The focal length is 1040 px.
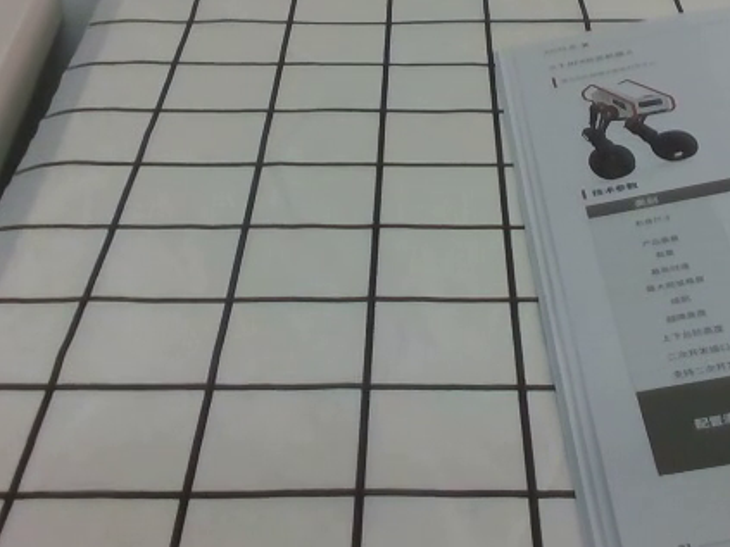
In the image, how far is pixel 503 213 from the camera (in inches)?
17.40

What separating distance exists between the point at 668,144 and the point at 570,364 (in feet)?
0.463

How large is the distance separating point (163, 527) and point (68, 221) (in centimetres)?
17.2

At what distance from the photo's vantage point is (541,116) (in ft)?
1.595

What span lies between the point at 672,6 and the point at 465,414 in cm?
31.8

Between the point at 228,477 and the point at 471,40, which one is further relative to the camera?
the point at 471,40

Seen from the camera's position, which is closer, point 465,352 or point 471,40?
point 465,352

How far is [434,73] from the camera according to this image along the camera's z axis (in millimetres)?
534

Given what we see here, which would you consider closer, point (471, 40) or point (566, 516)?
point (566, 516)

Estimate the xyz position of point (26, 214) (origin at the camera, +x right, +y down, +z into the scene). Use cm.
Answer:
(-14.6, -2.6, 46.4)

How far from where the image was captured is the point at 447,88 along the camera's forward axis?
52.2 centimetres

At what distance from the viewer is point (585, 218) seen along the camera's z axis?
0.427 metres

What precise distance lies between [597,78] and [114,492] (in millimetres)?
303

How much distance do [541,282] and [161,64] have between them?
0.258 meters

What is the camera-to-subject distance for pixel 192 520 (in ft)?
1.105

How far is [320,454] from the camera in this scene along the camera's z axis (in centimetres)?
35.2

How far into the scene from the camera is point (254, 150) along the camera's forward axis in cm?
48.9

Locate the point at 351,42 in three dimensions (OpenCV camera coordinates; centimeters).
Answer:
(-0.8, -12.6, 56.3)

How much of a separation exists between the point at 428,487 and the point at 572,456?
4.9cm

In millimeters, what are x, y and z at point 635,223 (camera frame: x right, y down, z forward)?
(111, -20, 421)

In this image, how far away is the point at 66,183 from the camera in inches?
18.83
